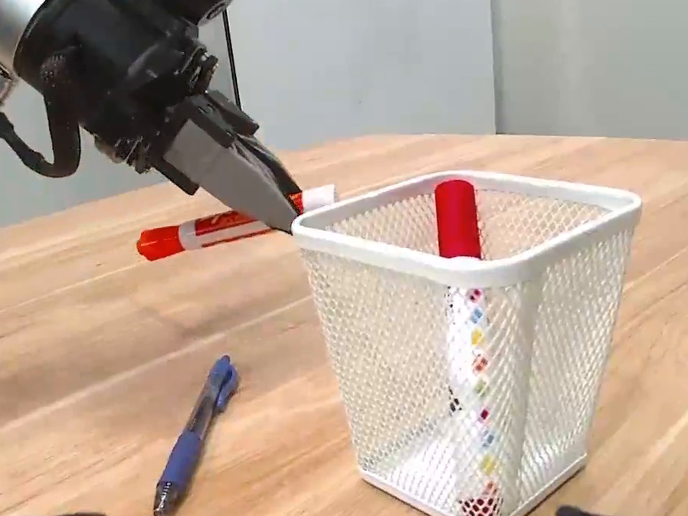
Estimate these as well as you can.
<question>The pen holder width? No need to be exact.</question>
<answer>107 mm</answer>
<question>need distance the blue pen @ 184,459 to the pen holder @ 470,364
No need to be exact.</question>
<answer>148 mm</answer>
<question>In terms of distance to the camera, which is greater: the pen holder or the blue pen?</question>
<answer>the blue pen</answer>
